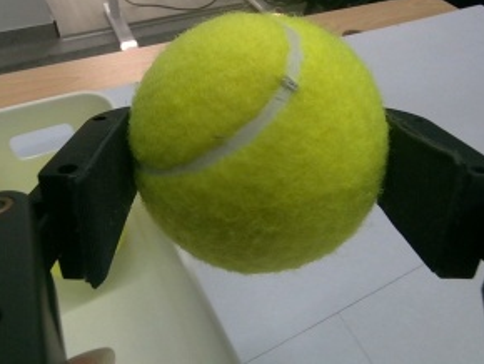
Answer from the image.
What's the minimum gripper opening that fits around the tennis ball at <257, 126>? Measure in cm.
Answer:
roughly 6.5 centimeters
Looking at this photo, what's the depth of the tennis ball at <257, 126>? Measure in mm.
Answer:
Its depth is about 77 millimeters.
